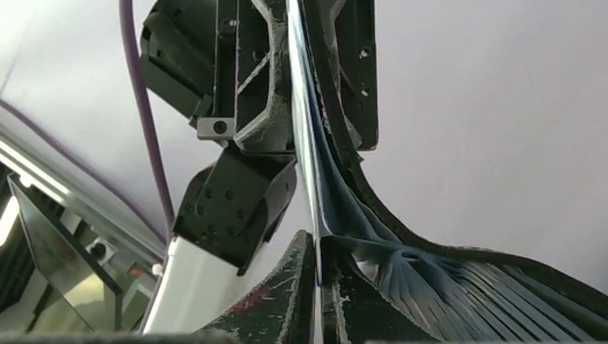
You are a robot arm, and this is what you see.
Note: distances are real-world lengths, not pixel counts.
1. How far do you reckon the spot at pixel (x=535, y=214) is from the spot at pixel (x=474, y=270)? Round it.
55 cm
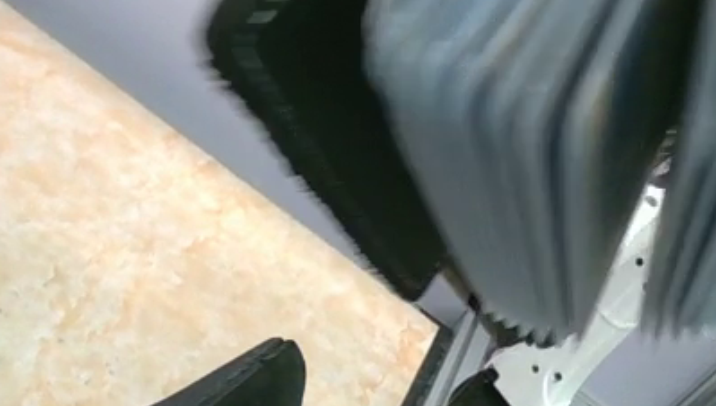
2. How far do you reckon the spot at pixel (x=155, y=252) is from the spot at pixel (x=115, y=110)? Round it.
21 cm
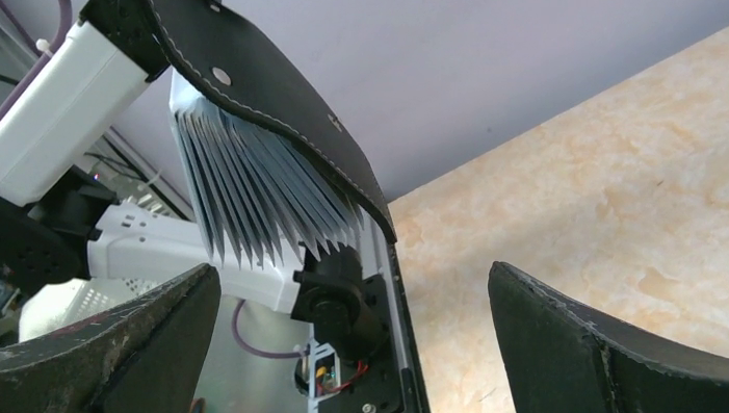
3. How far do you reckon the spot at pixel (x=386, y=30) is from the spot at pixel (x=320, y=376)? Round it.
47 cm
